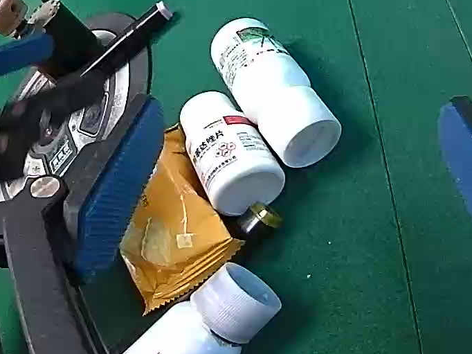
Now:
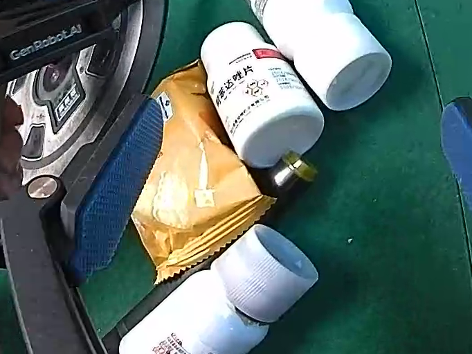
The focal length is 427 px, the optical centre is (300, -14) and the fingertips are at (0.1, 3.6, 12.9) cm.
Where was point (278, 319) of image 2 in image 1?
[249, 341]
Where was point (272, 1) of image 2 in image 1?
[239, 75]
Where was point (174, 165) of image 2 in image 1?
[158, 212]
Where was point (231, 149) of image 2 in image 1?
[206, 200]
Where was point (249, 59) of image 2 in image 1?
[220, 124]
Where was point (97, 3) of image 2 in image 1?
[90, 71]
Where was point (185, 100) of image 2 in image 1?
[167, 158]
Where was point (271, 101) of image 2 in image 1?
[238, 161]
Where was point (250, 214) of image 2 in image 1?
[223, 254]
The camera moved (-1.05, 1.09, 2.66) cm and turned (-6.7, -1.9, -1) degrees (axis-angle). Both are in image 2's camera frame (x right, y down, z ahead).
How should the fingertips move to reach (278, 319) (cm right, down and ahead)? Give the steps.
Match in image 1: (249, 341)
Lens distortion: too large to triangulate
Depth ≈ 10.8 cm
Right of the camera ≈ -0.7 cm
Down from the camera ≈ 10.8 cm
From the fingertips = (right, down, depth) - fingertips = (-0.7, 10.8, 10.8) - (0.1, 3.6, 12.9) = (-0.8, 7.2, -2.1) cm
Is that point where the fingertips would close? no
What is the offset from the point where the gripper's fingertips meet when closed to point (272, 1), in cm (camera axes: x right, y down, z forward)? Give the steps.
Match in image 1: (239, 75)
Lens distortion: small
With the camera's turn undone = (239, 75) rotated by (6.7, 1.9, 1) degrees = (253, 23)
Parallax in y = 23 - 1 = 22 px
Pixels from centre = 23 - (-14) = 37 px
Depth = (focal length · move down - pixels from centre · move ahead) / parallax = (427 · 1.09 - 37 · 2.66) / 22 = (465.43 - 98.42) / 22 = 367.01 / 22 = 16.7 cm
Right of the camera = (x - centre x) · depth / focal length = (272 - 300) · 16.7 / 427 = -1.1 cm
Down from the camera = (y - centre y) · depth / focal length = (1 - (-14)) · 16.7 / 427 = 0.6 cm
From the fingertips = (right, down, depth) - fingertips = (-1.1, 0.6, 16.7) - (0.1, 3.6, 12.9) = (-1.2, -3.0, 3.8) cm
Is that point where the fingertips would close? no
